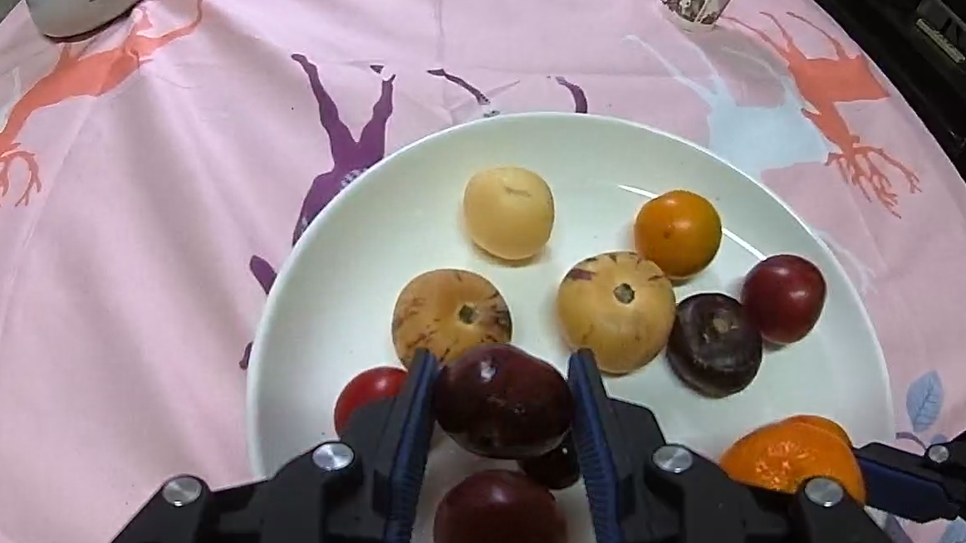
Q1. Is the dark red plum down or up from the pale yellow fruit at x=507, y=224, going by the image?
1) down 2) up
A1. 1)

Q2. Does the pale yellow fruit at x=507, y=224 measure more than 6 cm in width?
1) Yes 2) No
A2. 2)

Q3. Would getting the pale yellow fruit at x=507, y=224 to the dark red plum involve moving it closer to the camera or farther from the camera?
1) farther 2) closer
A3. 2)

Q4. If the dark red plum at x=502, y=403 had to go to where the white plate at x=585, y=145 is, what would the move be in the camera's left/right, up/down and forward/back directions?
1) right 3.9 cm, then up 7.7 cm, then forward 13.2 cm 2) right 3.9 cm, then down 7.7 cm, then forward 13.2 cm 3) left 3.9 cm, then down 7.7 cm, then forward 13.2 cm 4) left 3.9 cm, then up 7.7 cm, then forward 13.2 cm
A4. 1)

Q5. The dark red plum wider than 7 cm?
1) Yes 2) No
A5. 2)

